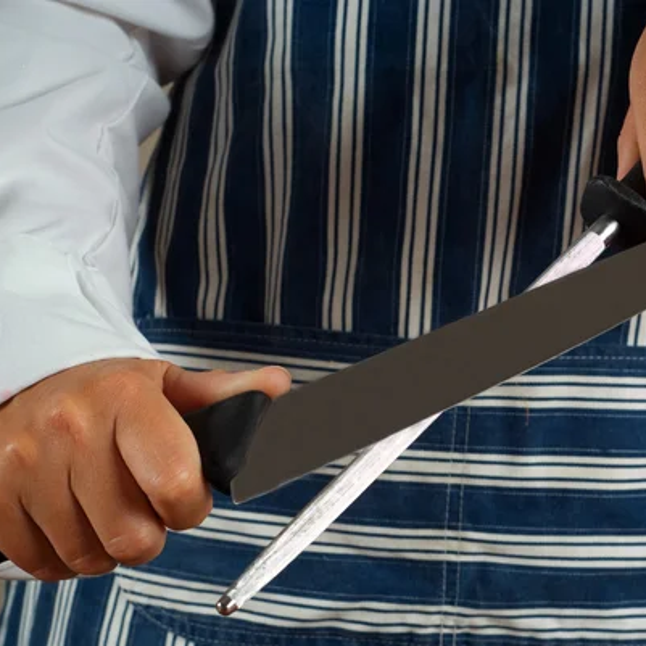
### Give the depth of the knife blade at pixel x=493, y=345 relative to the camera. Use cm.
Close to 60.7 centimeters.

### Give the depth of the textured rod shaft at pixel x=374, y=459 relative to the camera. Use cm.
Close to 60.3 centimeters.

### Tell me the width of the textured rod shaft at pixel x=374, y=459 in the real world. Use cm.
About 1.1 centimeters across.

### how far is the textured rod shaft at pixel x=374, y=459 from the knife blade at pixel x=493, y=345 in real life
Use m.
Roughly 0.066 meters.

